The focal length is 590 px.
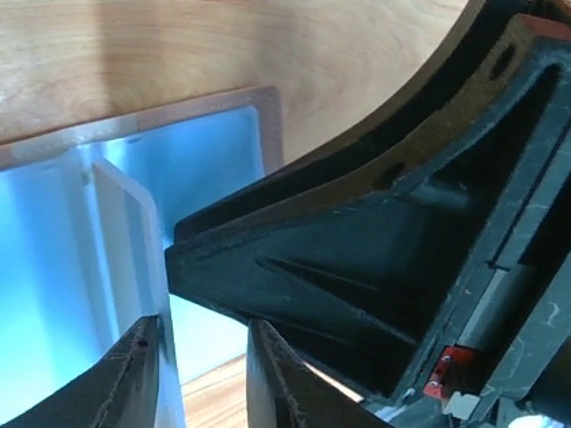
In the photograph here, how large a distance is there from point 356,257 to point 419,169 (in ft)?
0.110

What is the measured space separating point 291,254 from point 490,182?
0.177 feet

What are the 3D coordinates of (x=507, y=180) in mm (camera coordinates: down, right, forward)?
(-7, 45, 129)

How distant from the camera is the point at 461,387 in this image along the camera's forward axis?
15.6 centimetres

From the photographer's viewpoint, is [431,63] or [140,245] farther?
[431,63]

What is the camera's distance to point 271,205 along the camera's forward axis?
0.543 ft

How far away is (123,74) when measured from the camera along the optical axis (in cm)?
18.3

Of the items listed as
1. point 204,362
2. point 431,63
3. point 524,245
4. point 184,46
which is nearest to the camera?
point 524,245

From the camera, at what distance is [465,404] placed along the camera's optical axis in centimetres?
15.9

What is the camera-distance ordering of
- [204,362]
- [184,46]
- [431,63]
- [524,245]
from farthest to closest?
[204,362] → [184,46] → [431,63] → [524,245]

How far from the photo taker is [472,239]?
140mm

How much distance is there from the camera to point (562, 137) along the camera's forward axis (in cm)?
12.4

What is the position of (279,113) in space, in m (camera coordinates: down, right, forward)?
(-0.038, -0.003, 0.231)

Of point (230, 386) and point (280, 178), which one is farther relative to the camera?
point (230, 386)

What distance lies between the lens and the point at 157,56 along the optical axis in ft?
0.623

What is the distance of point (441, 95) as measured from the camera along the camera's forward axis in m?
0.163

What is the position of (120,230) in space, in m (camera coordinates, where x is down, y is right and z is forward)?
(0.005, -0.048, 0.166)

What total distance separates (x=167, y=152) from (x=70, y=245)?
45 mm

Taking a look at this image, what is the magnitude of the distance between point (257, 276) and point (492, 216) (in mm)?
66

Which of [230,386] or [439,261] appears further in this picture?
[230,386]

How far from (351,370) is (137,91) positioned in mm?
108

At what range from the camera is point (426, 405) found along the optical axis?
360mm

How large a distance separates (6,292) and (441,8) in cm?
22.6
